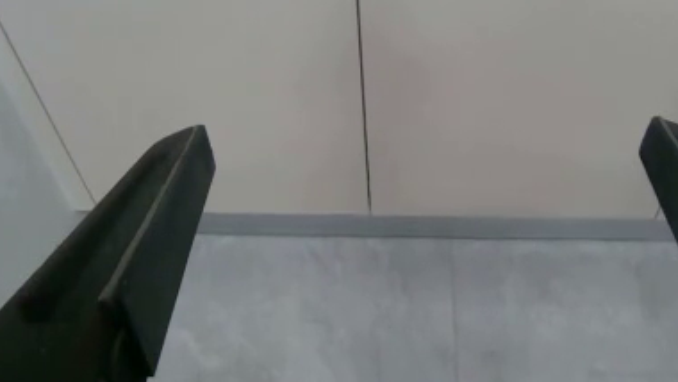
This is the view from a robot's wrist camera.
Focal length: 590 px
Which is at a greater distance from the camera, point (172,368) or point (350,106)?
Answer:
point (172,368)
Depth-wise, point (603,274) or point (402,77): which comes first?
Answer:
point (402,77)
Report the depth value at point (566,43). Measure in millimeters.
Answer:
637
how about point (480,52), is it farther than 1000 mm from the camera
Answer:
No.
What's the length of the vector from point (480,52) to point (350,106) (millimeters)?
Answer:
177
